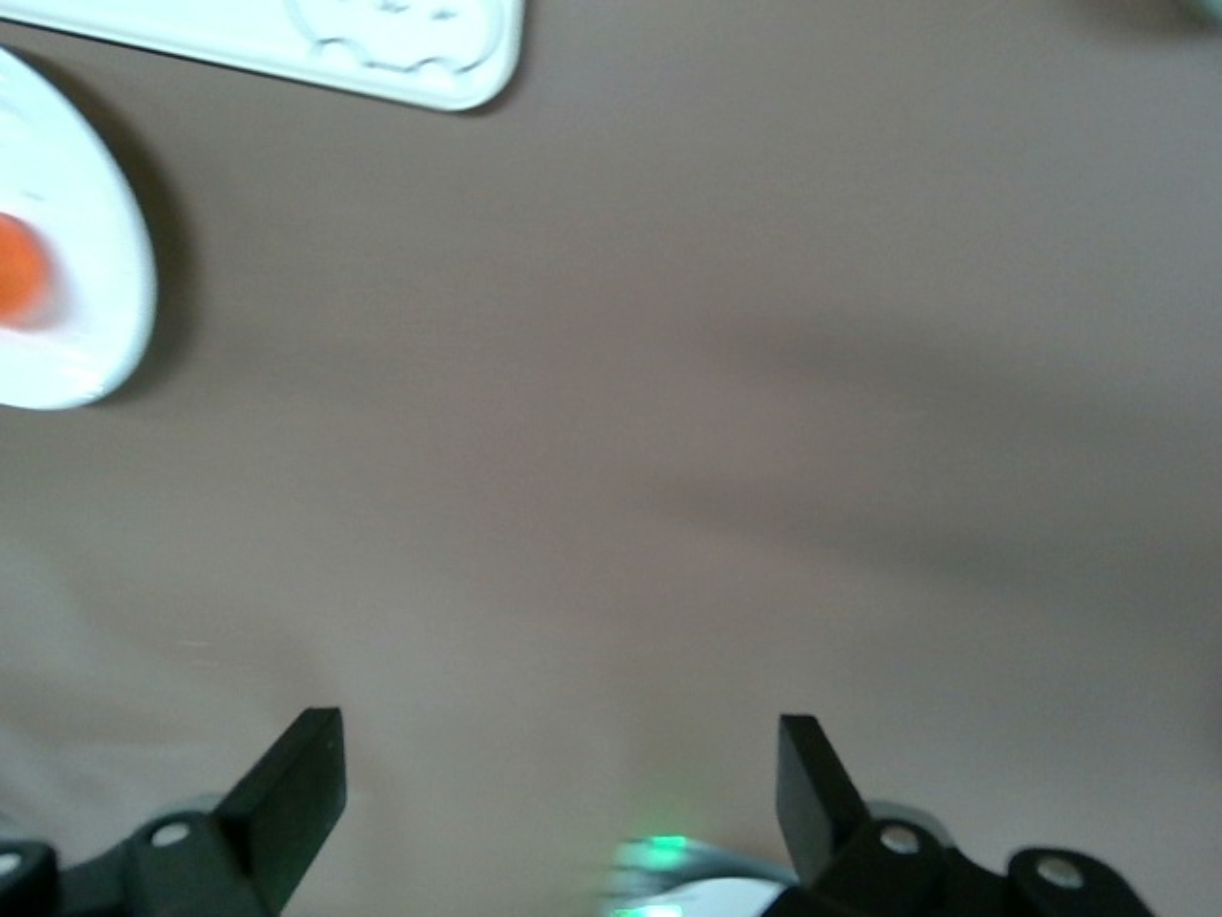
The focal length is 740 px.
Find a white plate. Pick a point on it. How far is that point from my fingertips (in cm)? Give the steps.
Where the fingertips would meet: at (567, 730), depth ≈ 16.4 cm
White plate: at (69, 358), depth ≈ 47.9 cm
Forward = object depth − fingertip depth = 47.9 − 16.4 = 31.5 cm
Right of the fingertips ≈ -34.6 cm
Down from the fingertips ≈ -12.7 cm
Total distance = √(forward² + right² + down²) = √(31.5² + (-34.6)² + (-12.7)²) = 48.5 cm
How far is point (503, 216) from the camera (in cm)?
43.1
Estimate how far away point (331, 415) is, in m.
0.50
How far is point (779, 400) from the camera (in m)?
0.46
